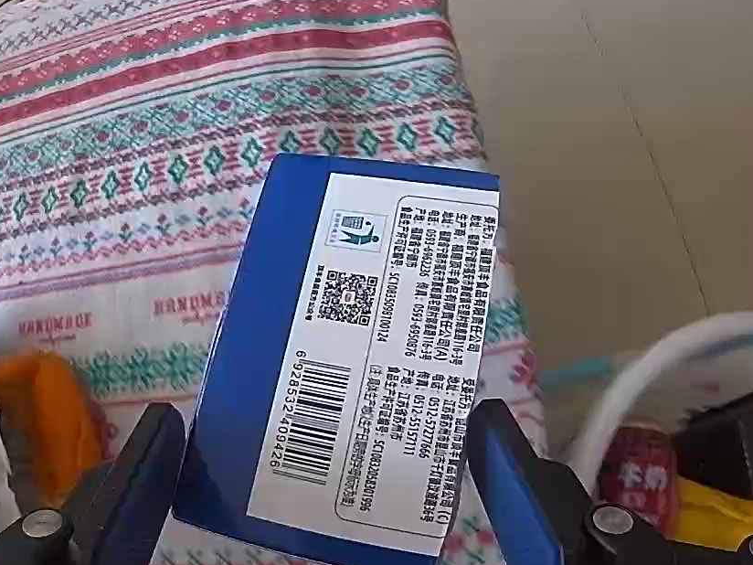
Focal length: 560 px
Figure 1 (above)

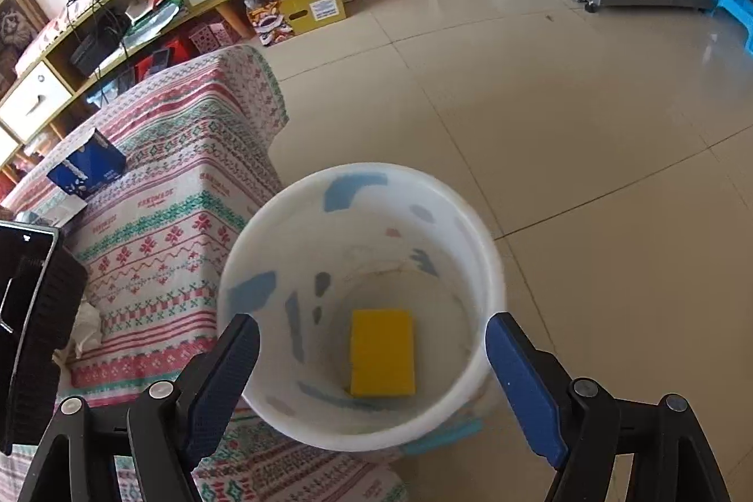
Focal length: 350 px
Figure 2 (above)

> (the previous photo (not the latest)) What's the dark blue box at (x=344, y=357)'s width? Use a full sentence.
The true width of the dark blue box at (x=344, y=357) is 5.7 centimetres.
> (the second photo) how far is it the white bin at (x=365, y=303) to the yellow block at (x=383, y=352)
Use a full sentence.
The white bin at (x=365, y=303) and the yellow block at (x=383, y=352) sit about 6.8 centimetres from each other.
